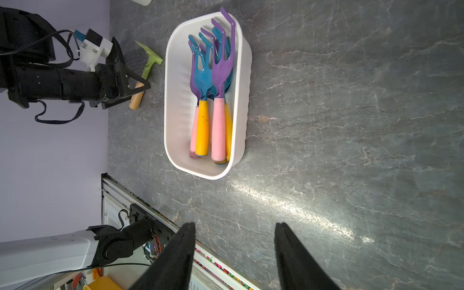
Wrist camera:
**Checking alignment with the white storage box seen at x=179, y=98: does the arm go left or right?**
Left

**Where is the white storage box seen at x=179, y=98 vertically relative to where my hand is pointing, in the wrist camera image? In cm, please.**
Up 1.2 centimetres

**How far ahead along the tool axis is the white storage box seen at x=179, y=98 from the TCP? In cm, please.**
27.3 centimetres

